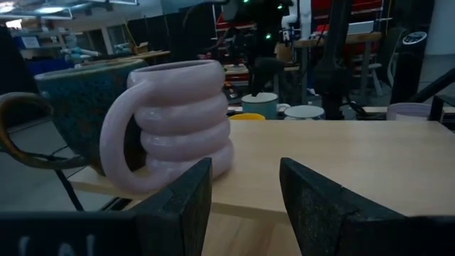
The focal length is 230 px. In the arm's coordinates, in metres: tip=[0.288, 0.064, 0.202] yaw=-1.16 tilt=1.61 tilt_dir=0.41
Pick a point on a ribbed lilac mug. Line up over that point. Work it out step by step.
Ribbed lilac mug: pixel (178, 116)
Going straight down, the gripper lands: below the picture
Gap right in the picture ~ -0.050 m
Gap up in the picture ~ 0.078 m
Picture right, in the arm's axes = (cos(yaw), sin(yaw)) = (cos(-1.16), sin(-1.16)) = (0.399, -0.917)
Picture up, in the arm's axes = (-sin(yaw), cos(yaw)) = (0.917, 0.399)
Move = gap right * picture right + gap up * picture up = -0.050 * (0.399, -0.917) + 0.078 * (0.917, 0.399) = (0.052, 0.077) m
Goal = tip + move = (0.288, 0.064) + (0.052, 0.077) = (0.340, 0.141) m
Distance to move = sqrt(0.052**2 + 0.077**2) = 0.093 m
Already lined up (within 0.02 m)? 0.093 >= 0.02, so no
